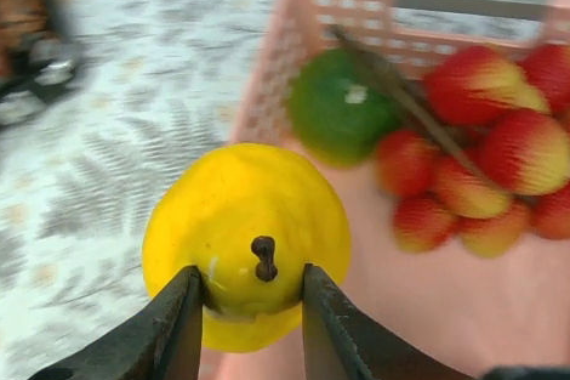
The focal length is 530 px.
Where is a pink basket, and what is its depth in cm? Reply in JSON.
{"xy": [558, 305], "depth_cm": 29.6}
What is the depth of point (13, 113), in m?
0.41
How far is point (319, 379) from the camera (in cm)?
11.7
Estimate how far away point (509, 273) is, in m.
0.31
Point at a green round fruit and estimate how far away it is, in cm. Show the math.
Pixel: (345, 117)
Endpoints: (302, 142), (364, 85)
Size in pixels = sqrt((364 - 302)**2 + (142 - 85)**2) = 84 px
Real size ~ 5.0 cm
Distance = focal length * real size / size in pixels = 530 * 5.0 / 84 = 31.5 cm
